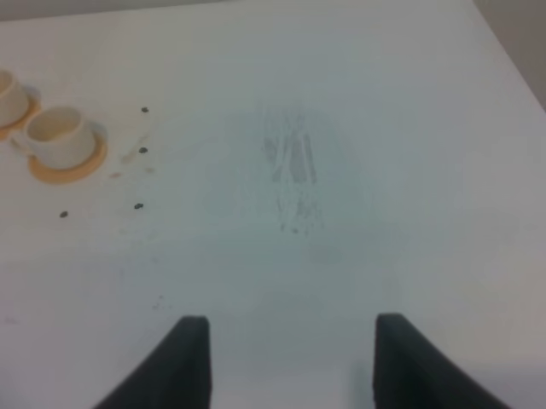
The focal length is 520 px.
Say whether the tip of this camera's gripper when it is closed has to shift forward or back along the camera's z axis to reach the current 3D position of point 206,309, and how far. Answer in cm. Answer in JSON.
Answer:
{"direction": "forward", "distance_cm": 28.5}

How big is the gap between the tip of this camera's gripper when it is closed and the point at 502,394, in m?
0.046

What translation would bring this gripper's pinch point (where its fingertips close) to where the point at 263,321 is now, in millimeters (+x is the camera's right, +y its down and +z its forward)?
(-11, 59, 277)

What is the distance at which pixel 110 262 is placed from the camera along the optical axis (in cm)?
43.7

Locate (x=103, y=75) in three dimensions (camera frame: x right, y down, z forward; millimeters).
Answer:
(-195, -149, 597)

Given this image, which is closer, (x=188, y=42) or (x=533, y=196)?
(x=533, y=196)

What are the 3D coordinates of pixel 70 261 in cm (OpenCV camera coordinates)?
(-17.1, 4.7, 43.9)

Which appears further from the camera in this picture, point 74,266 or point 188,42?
point 188,42

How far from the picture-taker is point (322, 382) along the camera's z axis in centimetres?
36.5

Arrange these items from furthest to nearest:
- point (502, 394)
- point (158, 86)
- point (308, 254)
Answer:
1. point (158, 86)
2. point (308, 254)
3. point (502, 394)

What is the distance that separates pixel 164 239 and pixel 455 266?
9.61 inches

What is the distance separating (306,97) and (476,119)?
17.5cm

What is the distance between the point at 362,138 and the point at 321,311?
198 millimetres

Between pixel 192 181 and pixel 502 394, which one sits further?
pixel 192 181

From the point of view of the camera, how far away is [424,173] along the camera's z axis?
48.8 centimetres

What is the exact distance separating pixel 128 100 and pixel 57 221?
0.550 feet

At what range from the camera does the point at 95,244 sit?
0.448m

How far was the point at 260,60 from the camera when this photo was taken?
606mm

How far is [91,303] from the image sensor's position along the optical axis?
0.412 m

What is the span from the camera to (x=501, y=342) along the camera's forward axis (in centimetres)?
10.0

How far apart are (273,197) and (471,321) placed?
0.368 m

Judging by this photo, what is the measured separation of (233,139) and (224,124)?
0.079 ft

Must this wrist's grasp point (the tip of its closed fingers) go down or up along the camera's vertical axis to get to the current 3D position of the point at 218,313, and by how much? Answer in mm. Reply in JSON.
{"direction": "down", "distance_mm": 54}

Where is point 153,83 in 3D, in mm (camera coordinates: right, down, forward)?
(-136, -136, 585)

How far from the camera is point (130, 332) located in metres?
0.395

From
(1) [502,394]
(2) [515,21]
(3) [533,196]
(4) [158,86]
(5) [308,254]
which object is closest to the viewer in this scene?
(1) [502,394]

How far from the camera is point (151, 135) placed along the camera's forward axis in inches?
20.94
